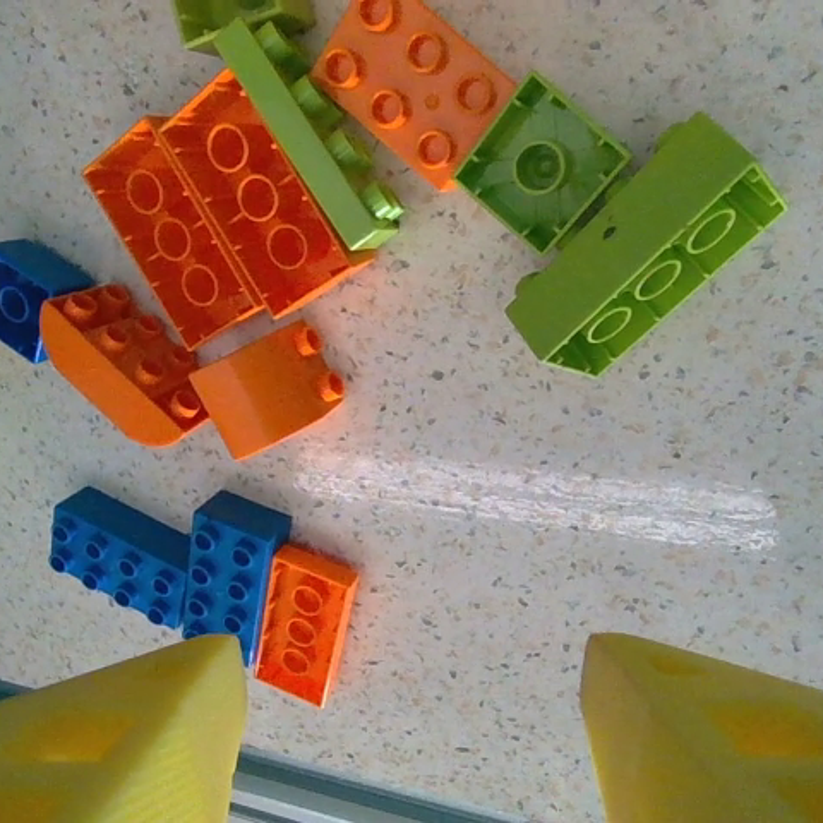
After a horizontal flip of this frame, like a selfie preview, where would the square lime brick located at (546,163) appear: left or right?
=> Left
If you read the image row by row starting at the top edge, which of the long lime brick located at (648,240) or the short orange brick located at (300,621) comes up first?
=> The long lime brick
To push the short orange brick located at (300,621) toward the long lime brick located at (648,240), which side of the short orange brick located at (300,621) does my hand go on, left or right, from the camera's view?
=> Left
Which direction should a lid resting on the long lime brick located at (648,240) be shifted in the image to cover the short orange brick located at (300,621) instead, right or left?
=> Left
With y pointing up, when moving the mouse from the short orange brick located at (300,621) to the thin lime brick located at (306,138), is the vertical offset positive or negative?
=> Positive
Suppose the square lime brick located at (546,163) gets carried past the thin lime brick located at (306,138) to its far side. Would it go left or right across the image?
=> Left
